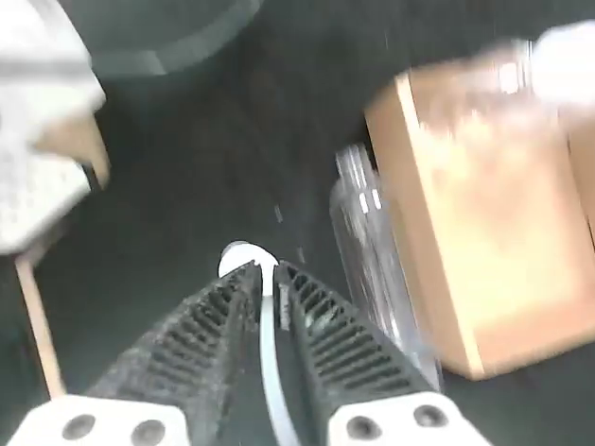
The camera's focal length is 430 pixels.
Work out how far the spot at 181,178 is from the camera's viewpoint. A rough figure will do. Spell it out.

ten inches

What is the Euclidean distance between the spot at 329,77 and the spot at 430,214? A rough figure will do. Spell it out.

five inches

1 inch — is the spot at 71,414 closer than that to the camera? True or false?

false

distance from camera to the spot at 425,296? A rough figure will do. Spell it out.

ten inches

